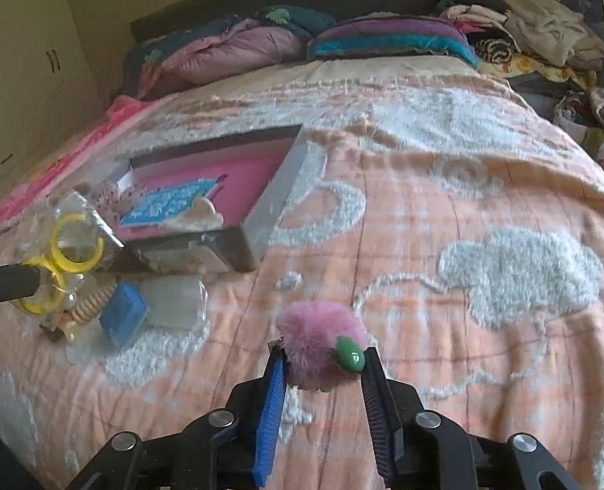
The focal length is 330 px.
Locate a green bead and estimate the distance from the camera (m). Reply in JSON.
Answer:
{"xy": [351, 356], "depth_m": 0.104}

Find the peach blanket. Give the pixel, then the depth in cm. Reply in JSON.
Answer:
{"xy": [433, 247], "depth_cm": 22.9}

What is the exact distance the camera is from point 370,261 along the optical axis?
228 mm

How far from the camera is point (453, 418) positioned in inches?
5.53

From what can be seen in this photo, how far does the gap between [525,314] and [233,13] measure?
2311 mm

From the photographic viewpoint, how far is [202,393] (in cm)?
18.1

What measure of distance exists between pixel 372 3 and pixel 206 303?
2023 millimetres

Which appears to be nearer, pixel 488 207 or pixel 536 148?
pixel 488 207

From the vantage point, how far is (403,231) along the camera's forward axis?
24.5cm

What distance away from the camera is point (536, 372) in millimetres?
142

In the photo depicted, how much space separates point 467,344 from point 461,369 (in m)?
0.02

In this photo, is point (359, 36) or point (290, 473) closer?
point (290, 473)

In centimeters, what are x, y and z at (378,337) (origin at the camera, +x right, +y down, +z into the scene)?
(4.5, 5.4, 18.4)

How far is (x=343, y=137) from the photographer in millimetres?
409

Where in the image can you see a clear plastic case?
(175, 305)

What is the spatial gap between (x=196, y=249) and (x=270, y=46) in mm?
1303

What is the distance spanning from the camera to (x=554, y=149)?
1.020 feet

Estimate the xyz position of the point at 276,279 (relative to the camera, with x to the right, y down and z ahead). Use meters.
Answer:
(-0.019, 0.025, 0.238)

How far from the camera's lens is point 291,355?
0.357ft

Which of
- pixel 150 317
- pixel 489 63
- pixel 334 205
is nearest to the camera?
pixel 150 317
